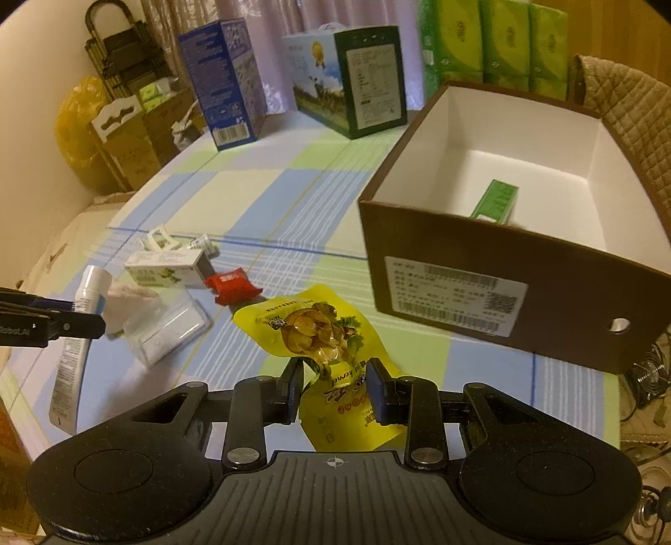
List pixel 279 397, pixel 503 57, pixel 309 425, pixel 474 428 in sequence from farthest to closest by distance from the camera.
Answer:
pixel 503 57 → pixel 309 425 → pixel 279 397 → pixel 474 428

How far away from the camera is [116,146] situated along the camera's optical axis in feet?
3.397

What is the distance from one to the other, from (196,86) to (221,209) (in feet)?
0.982

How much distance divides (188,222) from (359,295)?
1.007ft

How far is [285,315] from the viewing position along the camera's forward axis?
0.473ft

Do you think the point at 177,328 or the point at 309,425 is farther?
the point at 177,328

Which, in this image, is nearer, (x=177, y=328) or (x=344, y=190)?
(x=177, y=328)

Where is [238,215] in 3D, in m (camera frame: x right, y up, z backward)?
(-0.135, 0.105, -0.422)

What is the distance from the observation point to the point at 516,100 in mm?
332

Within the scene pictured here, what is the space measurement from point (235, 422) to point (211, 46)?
2.071 ft

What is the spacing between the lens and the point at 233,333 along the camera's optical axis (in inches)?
11.44

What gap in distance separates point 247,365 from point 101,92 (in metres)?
1.761

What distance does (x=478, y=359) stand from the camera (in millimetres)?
230

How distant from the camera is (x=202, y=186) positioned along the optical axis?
0.512m

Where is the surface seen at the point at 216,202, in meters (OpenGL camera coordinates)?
(-0.185, 0.138, -0.460)

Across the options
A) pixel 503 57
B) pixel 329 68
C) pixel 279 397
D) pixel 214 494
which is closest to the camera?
pixel 214 494

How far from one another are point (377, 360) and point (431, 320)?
0.442 feet

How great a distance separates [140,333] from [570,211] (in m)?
0.551

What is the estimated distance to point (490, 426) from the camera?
2.52 inches

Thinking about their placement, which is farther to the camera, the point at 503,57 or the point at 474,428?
the point at 503,57

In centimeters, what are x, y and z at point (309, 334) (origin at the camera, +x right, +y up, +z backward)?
(-1.1, -2.1, -14.5)

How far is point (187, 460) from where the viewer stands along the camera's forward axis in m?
0.052

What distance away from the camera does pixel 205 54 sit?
0.430 meters
